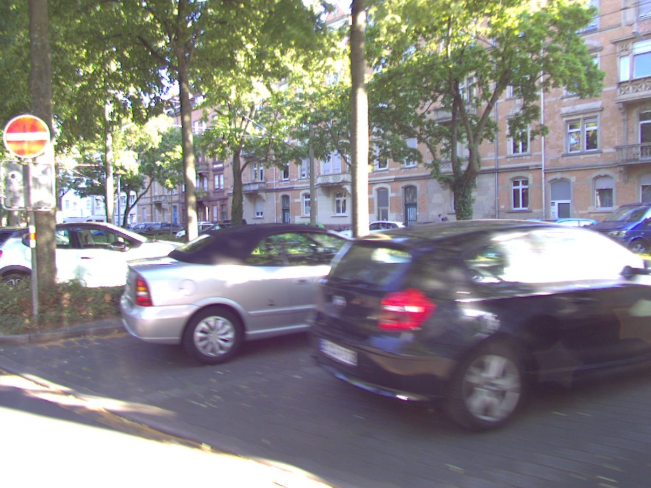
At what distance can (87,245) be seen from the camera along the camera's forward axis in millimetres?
11134

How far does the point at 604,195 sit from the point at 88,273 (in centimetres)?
3213

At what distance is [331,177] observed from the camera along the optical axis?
48040 millimetres

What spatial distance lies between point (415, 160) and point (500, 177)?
1140 centimetres

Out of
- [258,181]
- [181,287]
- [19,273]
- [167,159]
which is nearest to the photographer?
[181,287]

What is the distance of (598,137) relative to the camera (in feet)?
108

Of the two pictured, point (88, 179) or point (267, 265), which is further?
point (88, 179)

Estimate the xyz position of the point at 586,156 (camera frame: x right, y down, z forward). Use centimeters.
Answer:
(1586, -524, 3358)

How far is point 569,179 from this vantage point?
3442 cm

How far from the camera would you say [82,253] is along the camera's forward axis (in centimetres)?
977

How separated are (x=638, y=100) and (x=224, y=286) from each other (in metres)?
32.2

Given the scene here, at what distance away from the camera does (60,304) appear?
746 cm

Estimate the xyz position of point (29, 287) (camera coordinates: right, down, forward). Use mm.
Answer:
(-4439, 632, 7861)

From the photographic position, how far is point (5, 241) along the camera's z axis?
383 inches

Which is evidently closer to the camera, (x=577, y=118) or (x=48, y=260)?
(x=48, y=260)

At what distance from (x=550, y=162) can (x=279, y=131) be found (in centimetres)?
1743

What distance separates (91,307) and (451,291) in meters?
5.04

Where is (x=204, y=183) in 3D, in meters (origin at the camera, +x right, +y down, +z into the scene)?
(-15.18, -7.29, 66.08)

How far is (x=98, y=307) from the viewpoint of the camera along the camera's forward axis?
7526mm

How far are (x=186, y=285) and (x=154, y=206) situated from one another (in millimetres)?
71936

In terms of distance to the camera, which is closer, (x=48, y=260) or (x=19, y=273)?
(x=48, y=260)

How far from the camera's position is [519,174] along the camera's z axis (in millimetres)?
36738

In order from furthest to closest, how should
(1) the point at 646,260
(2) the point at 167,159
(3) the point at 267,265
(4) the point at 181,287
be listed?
(2) the point at 167,159 > (3) the point at 267,265 > (4) the point at 181,287 > (1) the point at 646,260
